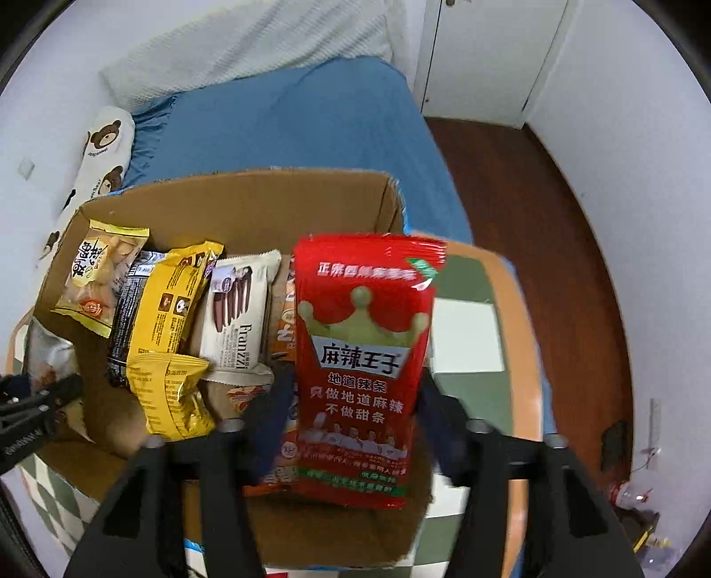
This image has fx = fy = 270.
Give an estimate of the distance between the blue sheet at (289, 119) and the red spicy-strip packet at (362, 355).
0.950 meters
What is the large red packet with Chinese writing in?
An open cardboard box
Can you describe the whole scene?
An open cardboard box holding packaged snacks in red, yellow, white and other wrappers sits in front of a bed with a blue sheet. A green-and-white checkered surface with an orange border is under the box, and black gripper jaws reach in from the bottom. The room has white walls, a dark reddish-brown floor and a white door.
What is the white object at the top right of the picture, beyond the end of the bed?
A door
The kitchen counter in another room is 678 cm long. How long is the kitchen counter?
The kitchen counter is 678 cm long.
